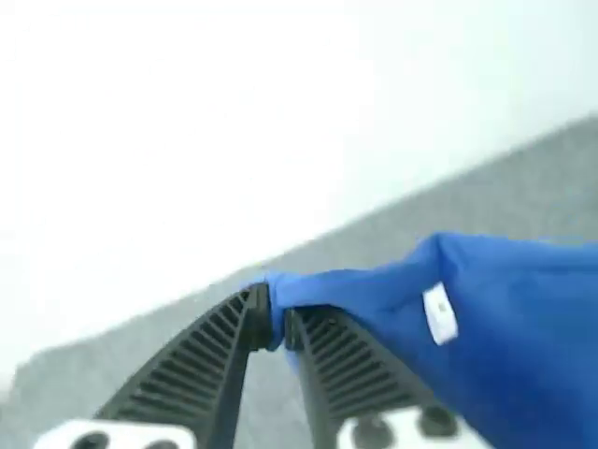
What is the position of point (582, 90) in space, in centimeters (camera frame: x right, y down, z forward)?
(38.9, -18.5, 57.5)

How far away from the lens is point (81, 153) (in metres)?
0.491

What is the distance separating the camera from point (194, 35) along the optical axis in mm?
446

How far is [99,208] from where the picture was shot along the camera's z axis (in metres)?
0.536

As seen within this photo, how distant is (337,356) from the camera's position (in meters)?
0.098

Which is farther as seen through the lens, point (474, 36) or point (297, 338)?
point (474, 36)

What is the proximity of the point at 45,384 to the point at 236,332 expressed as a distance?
0.621m

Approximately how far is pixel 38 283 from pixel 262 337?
22.77 inches

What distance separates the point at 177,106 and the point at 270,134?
113 mm

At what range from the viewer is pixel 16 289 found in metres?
0.582

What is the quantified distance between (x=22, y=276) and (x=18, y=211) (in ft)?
0.350

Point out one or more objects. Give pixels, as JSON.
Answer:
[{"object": "blue shirt", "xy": [486, 319]}]

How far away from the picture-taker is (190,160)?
523 millimetres

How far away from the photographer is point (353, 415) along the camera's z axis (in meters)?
0.080

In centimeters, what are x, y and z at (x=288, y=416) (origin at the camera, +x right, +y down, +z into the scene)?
(-0.9, 19.6, 43.5)

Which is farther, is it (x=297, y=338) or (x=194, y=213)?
(x=194, y=213)

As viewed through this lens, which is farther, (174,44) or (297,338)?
(174,44)

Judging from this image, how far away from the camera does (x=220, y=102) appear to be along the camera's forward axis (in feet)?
1.605
